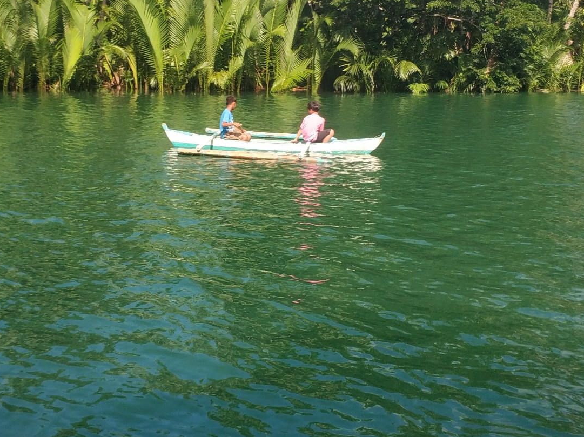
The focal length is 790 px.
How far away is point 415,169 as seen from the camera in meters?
16.4

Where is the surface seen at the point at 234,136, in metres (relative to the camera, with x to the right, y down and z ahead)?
(-1.30, -1.85, 17.71)

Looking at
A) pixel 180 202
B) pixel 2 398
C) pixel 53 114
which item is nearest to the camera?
pixel 2 398

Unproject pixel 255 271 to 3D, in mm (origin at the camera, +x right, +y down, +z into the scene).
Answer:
(-435, 615, 9365)

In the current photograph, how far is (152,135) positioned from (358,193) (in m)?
8.38

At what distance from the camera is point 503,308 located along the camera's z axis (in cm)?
830

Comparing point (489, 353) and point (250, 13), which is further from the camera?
point (250, 13)

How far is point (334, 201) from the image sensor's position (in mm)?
13304

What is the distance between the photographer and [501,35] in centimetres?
3920

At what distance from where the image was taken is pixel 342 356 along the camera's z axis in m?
7.05

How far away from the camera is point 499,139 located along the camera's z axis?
21.3 metres

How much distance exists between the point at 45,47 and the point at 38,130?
12.9 metres

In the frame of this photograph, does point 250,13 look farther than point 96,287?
Yes

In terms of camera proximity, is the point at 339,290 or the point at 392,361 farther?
the point at 339,290

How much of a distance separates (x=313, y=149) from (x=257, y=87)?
20.9 meters

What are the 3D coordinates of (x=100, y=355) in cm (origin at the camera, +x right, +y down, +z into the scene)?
(-167, 118, 697)

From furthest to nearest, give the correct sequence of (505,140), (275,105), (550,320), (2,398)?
(275,105), (505,140), (550,320), (2,398)

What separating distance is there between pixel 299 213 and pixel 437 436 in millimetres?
6921

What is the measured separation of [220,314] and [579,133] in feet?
57.6

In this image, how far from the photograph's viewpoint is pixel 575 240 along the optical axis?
11032 millimetres

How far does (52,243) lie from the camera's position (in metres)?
10.3

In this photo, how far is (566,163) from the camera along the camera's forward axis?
56.6ft

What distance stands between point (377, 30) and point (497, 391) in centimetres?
3610
